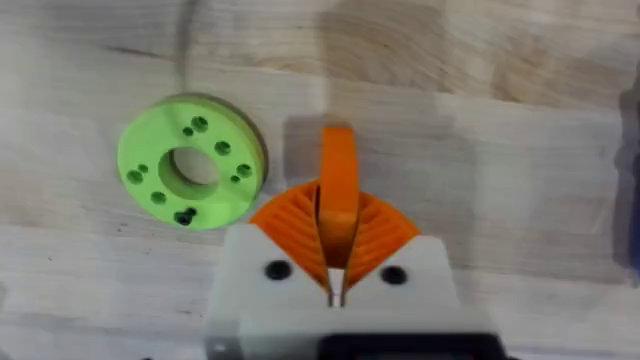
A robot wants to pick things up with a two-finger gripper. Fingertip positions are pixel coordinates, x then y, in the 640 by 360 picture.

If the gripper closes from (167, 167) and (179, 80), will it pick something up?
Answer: No

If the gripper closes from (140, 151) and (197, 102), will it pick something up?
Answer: No

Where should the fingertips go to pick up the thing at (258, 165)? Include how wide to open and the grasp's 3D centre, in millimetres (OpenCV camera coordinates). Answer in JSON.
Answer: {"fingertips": [[120, 110], [193, 157]], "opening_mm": 51, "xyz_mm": [-106, -25, 233]}

